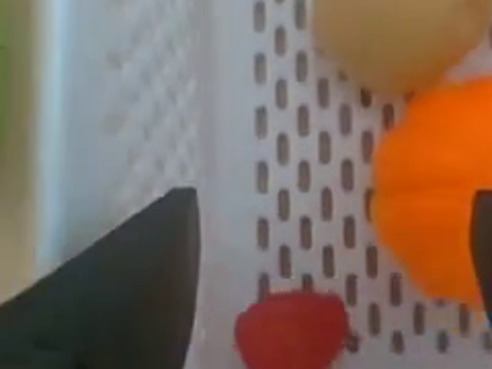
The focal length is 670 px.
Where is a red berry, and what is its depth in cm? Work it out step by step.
Position in the image: (292, 331)
Endpoints: (245, 364), (346, 314)
Span in the image = sqrt((346 - 245)**2 + (364 - 314)**2) = 113 px
Actual span ~ 2.8 cm
Depth = focal length * actual span / span in the image = 670 * 2.8 / 113 = 16.6 cm
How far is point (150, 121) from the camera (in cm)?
18.6
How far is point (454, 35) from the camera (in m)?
0.149
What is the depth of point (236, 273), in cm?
17.9
